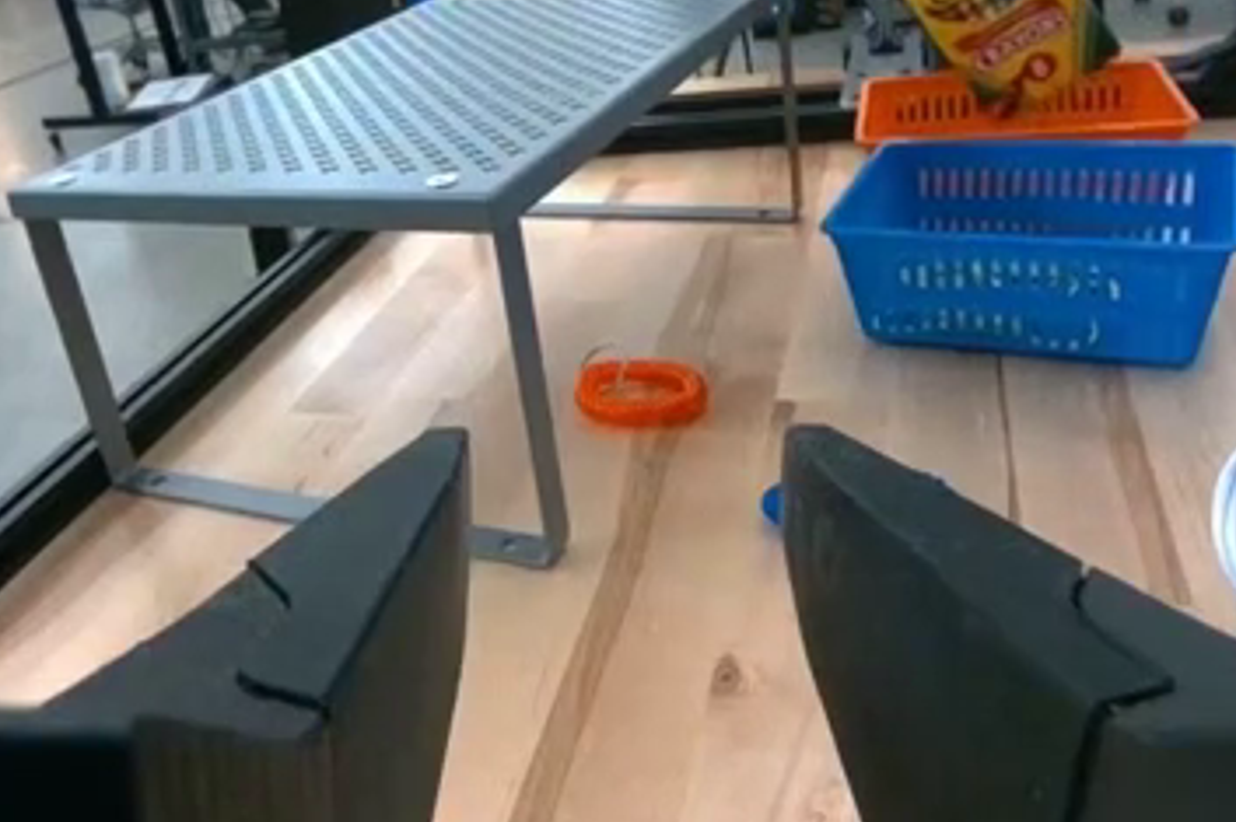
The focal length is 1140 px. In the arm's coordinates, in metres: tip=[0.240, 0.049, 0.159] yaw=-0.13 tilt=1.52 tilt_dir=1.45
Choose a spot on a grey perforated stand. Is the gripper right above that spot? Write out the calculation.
Grey perforated stand: pixel (414, 134)
Where the gripper would land: below the picture
Gap right in the picture ≈ -0.060 m
Gap up in the picture ≈ 0.304 m
Picture right, in the arm's axes = (cos(yaw), sin(yaw)) = (cos(-0.13), sin(-0.13)) = (0.992, -0.130)
Picture up, in the arm's axes = (-sin(yaw), cos(yaw)) = (0.130, 0.992)
Move = gap right × picture right + gap up × picture up = -0.060 × (0.992, -0.130) + 0.304 × (0.130, 0.992) = (-0.020, 0.309) m
Target = tip + move = (0.240, 0.049) + (-0.020, 0.309) = (0.220, 0.358) m
Length of the move = √((-0.020)² + 0.309²) = 0.310 m
Lined up (within 0.02 m)? 0.310 ≥ 0.02, so no
